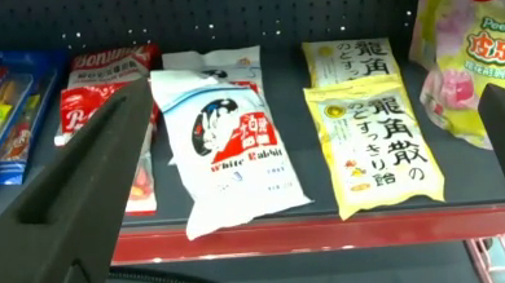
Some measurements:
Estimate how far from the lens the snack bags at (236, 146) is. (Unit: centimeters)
I'd estimate 45.6 centimeters.

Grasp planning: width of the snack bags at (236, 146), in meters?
My estimate is 0.118 meters.

